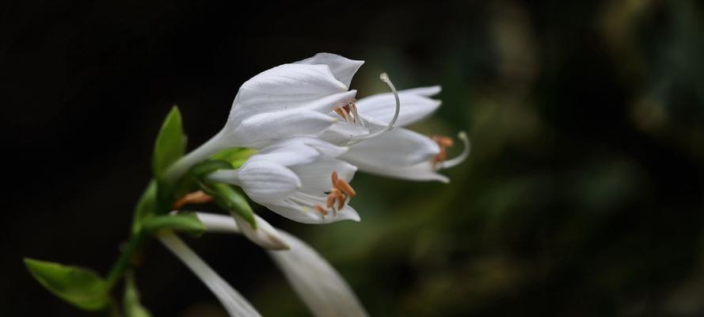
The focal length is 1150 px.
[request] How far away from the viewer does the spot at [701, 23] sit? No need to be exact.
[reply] Seen from the camera, the spot at [701, 23] lies at a depth of 15 inches.
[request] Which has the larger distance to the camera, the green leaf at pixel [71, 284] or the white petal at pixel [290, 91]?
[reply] Between the green leaf at pixel [71, 284] and the white petal at pixel [290, 91], the more distant from the lens is the green leaf.
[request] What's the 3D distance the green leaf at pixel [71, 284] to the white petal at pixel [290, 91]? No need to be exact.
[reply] The segment joining the green leaf at pixel [71, 284] and the white petal at pixel [290, 91] has a length of 3 inches.
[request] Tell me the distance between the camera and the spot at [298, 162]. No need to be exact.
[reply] From the lens, the spot at [298, 162] is about 10 inches away.
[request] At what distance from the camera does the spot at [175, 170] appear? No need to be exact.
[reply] The camera is separated from the spot at [175, 170] by 11 inches.
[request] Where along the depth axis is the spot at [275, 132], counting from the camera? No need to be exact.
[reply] The spot at [275, 132] lies at roughly 10 inches from the camera.
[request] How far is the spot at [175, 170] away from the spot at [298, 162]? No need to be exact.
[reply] distance from the spot at [175, 170] to the spot at [298, 162] is roughly 2 inches
